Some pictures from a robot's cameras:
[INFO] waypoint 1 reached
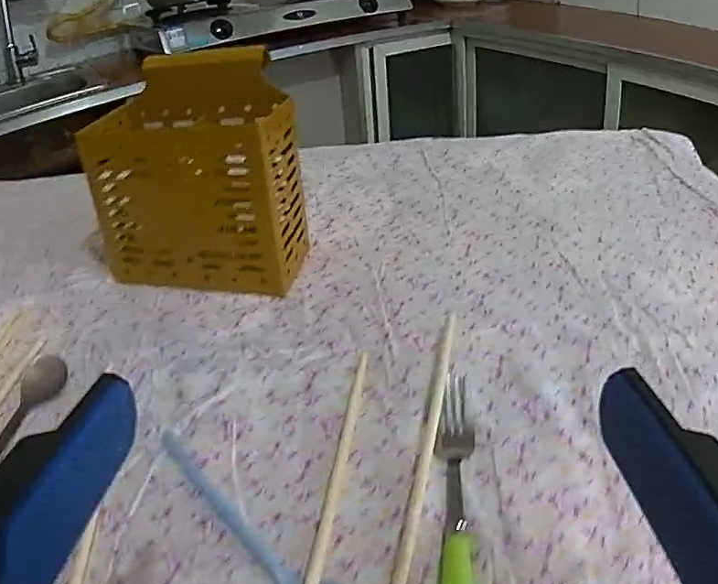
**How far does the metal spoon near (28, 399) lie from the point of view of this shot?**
32.3 cm

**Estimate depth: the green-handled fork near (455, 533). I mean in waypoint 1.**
24.3 cm

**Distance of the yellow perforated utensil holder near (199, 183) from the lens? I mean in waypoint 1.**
37.5 cm

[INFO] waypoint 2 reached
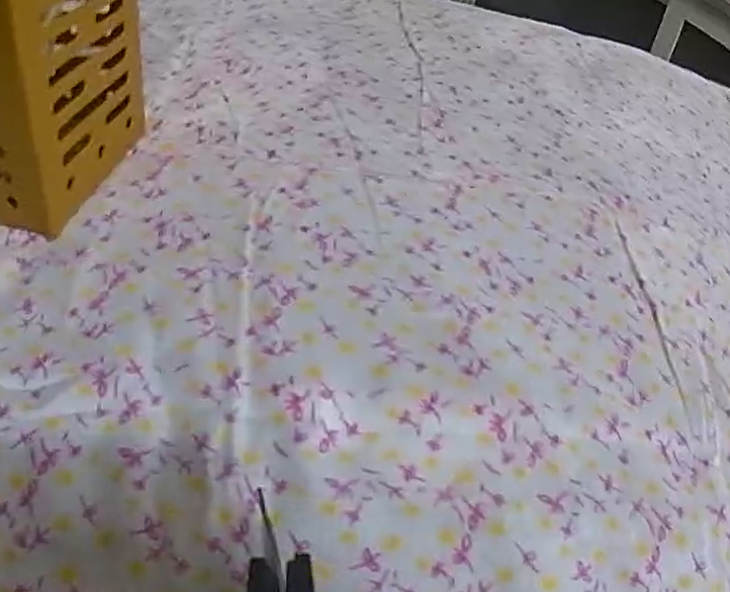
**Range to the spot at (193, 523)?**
13.7 cm

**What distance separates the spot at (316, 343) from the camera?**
18.1 cm

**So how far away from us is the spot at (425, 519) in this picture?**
14.8 cm

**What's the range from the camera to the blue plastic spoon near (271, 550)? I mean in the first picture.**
24.5 cm

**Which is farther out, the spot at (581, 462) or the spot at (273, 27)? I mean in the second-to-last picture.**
the spot at (273, 27)

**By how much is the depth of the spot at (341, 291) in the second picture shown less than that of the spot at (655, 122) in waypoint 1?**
90.0 cm

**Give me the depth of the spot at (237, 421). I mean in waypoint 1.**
31.6 cm

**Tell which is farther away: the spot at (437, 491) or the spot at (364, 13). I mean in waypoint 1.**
the spot at (364, 13)

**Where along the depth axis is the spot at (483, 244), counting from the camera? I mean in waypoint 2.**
22.5 cm

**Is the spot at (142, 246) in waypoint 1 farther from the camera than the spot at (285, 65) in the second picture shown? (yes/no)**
yes

